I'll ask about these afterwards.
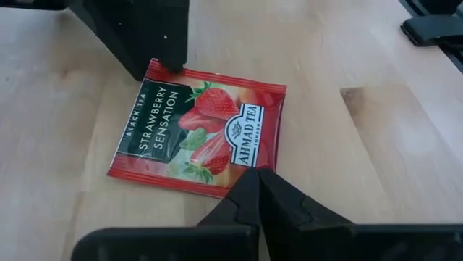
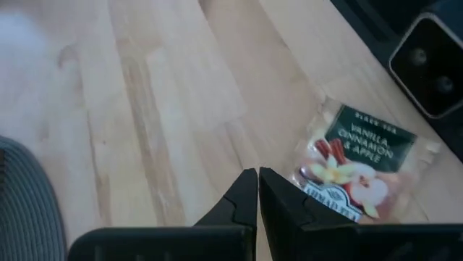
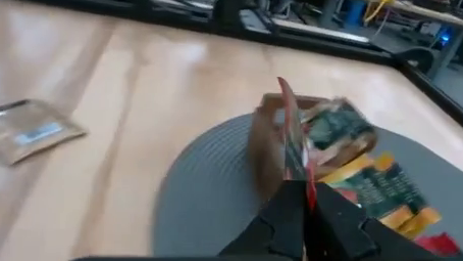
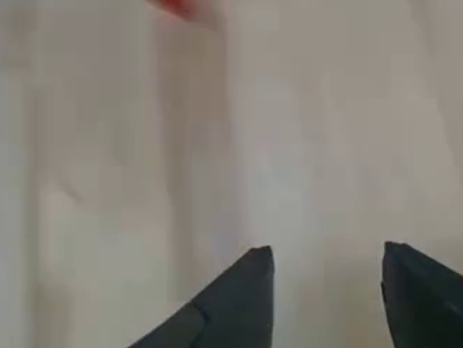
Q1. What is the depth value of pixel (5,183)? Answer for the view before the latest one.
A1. About 10.0 inches from the camera.

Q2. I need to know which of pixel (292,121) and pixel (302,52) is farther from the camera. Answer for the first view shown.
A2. Pixel (302,52), I'd say.

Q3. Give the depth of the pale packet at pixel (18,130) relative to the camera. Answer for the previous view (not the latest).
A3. That's 11.8 inches.

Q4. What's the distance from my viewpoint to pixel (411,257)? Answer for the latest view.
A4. About 3.6 inches.

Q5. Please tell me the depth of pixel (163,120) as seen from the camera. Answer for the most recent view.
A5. Around 6.3 inches.

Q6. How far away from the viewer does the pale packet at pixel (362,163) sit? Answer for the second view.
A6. Close to 5.2 inches.

